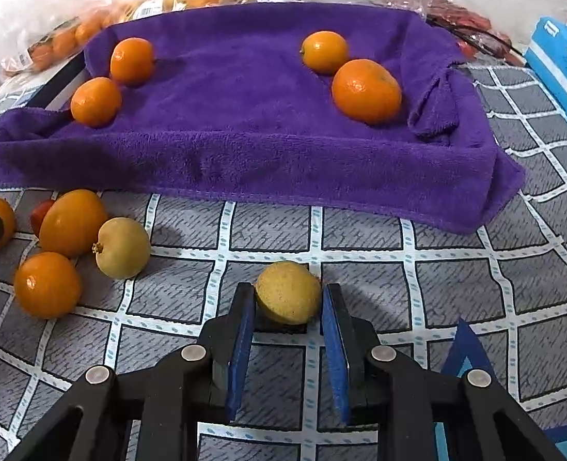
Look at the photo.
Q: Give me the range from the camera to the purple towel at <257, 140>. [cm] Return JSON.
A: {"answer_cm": 13.0}
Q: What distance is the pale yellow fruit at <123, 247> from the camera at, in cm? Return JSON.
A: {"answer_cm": 12.5}
